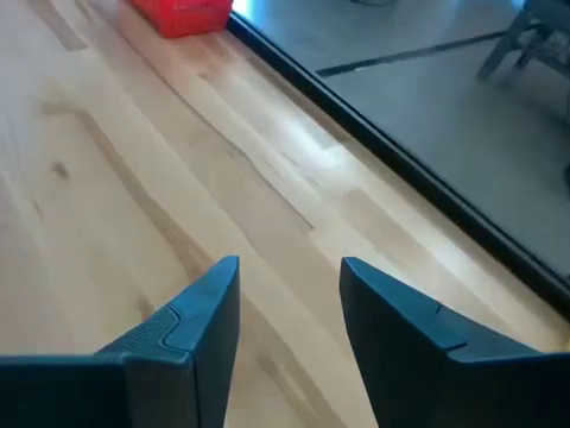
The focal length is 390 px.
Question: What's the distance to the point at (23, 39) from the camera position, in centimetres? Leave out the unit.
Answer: 39.6

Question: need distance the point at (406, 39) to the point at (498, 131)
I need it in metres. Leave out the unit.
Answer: 0.995

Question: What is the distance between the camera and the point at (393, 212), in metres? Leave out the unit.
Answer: 0.366

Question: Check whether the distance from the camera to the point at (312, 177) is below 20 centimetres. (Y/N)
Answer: N

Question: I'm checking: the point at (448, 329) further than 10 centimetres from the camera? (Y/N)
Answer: N

